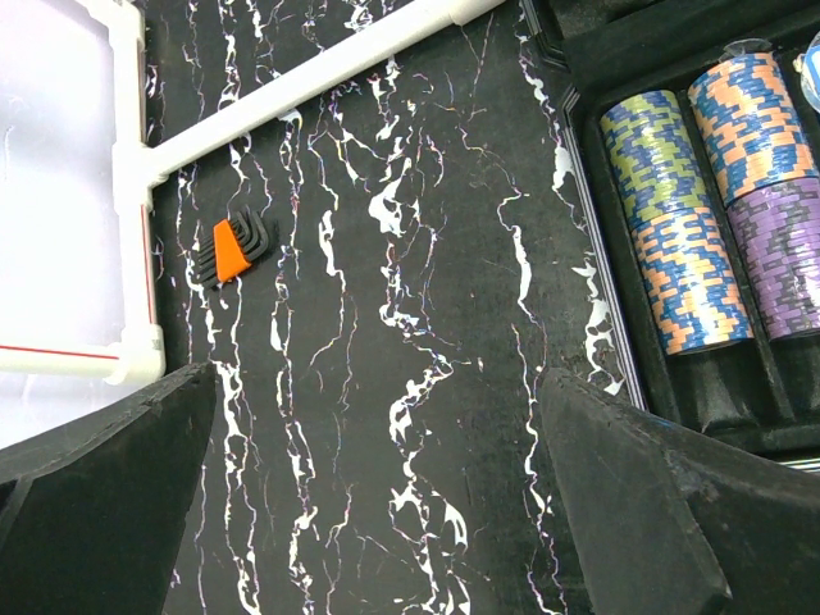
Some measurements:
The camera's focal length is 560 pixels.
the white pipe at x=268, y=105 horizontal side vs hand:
left
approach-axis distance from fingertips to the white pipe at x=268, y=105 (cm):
33.9
